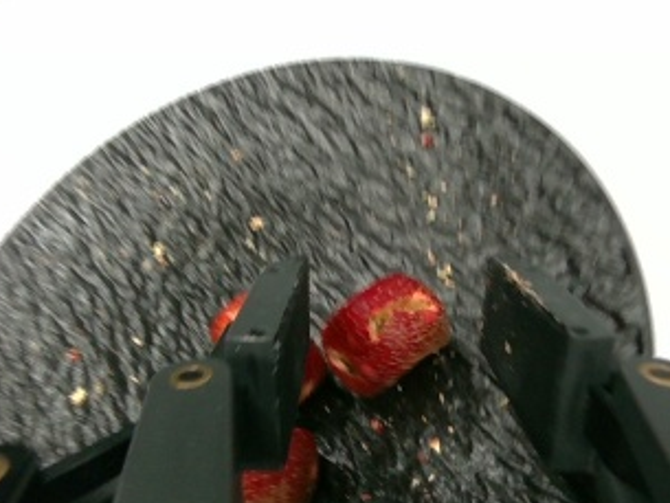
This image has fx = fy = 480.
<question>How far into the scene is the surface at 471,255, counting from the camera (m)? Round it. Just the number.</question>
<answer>0.13</answer>
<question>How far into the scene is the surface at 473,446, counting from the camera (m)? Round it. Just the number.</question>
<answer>0.11</answer>
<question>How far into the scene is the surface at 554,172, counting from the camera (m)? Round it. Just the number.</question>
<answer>0.13</answer>
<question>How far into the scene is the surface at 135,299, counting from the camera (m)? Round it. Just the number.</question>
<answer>0.17</answer>
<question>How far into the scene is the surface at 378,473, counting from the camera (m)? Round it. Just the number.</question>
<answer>0.11</answer>
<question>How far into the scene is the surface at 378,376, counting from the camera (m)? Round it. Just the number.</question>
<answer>0.09</answer>
